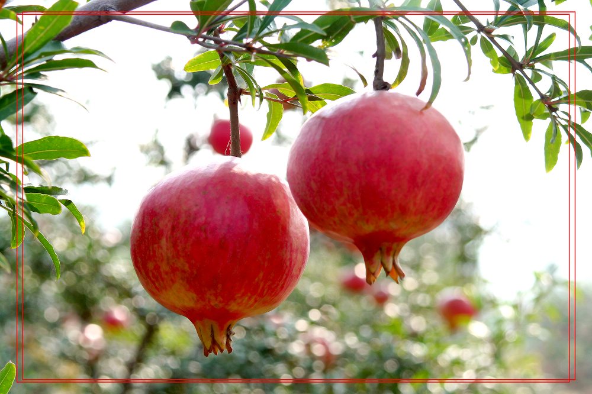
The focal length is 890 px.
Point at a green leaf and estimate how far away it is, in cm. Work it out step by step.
Location: (433, 65)
Edges: (406, 18), (433, 102)
Apparent size = sqrt((433 - 406)**2 + (102 - 18)**2) = 88 px
True size ~ 4.3 cm
Distance = focal length * true size / apparent size = 890 * 4.3 / 88 = 43.5 cm
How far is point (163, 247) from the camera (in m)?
0.481
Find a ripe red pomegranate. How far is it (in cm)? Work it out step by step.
Location: (219, 246)
Edges: (177, 312), (264, 174)
Apparent size = sqrt((264 - 177)**2 + (312 - 174)**2) = 163 px
True size ~ 8.9 cm
Distance = focal length * true size / apparent size = 890 * 8.9 / 163 = 48.6 cm
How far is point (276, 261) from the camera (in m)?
0.486
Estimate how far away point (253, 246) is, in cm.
47.9
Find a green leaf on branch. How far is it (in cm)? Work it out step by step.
Location: (63, 65)
Edges: (25, 70), (103, 70)
Apparent size = 103 - 25 = 78 px
True size ~ 3.9 cm
Distance = focal length * true size / apparent size = 890 * 3.9 / 78 = 44.5 cm
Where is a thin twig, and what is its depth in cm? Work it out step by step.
Location: (231, 105)
Edges: (217, 29), (238, 157)
Apparent size = sqrt((238 - 217)**2 + (157 - 29)**2) = 130 px
True size ~ 7.8 cm
Distance = focal length * true size / apparent size = 890 * 7.8 / 130 = 53.4 cm
